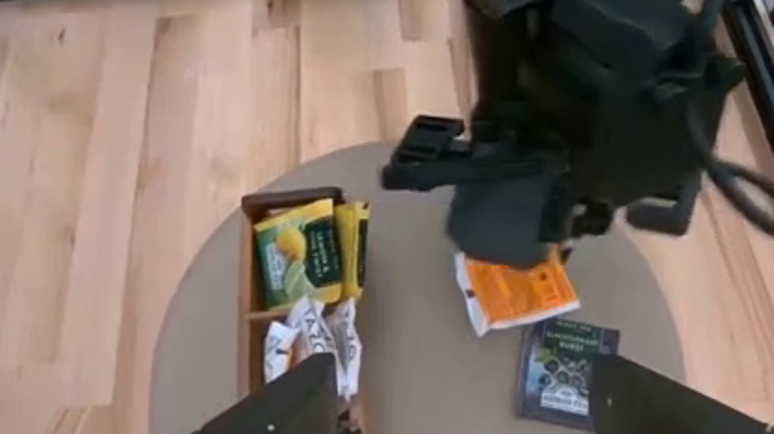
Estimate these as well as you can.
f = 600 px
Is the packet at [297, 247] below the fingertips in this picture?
no
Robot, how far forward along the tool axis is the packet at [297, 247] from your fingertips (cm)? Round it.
28 cm
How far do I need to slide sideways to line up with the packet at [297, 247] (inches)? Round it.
left by 3 in
